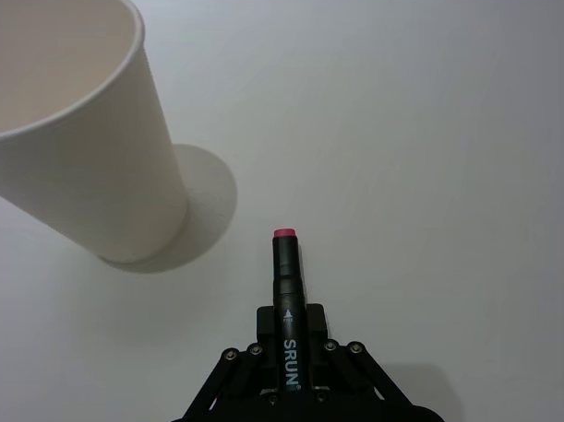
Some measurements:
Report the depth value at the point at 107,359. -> The estimated depth of the point at 107,359 from the camera is 7.5 in.
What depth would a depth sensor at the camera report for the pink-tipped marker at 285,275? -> The distance from the camera to the pink-tipped marker at 285,275 is 6.7 in.
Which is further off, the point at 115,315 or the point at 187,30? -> Seen from the camera, of the point at 115,315 and the point at 187,30 the further one is the point at 187,30.
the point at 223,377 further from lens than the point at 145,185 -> Nope.
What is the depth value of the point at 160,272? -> The distance from the camera to the point at 160,272 comes out to 8.4 in.
